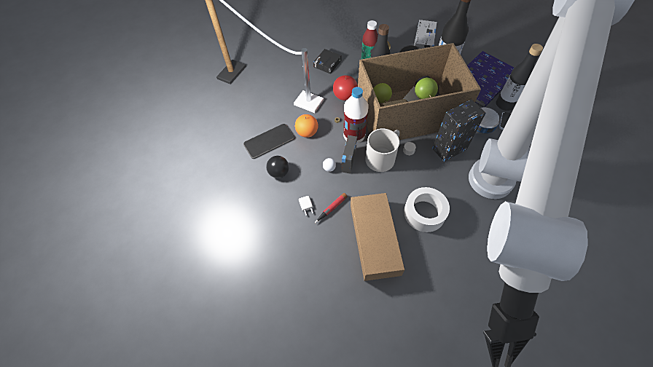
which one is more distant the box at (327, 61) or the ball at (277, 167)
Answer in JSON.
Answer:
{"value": "box"}
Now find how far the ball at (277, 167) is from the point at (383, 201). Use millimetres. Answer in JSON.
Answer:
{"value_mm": 316}
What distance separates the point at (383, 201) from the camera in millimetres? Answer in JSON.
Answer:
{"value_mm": 1017}
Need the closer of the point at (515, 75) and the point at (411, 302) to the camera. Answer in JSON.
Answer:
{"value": "point at (411, 302)"}
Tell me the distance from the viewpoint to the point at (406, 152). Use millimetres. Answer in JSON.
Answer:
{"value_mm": 1148}
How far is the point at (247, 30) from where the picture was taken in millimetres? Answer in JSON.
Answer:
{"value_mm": 1468}
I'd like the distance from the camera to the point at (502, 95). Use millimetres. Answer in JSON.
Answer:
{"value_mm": 1205}
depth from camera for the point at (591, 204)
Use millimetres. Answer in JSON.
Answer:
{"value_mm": 1056}
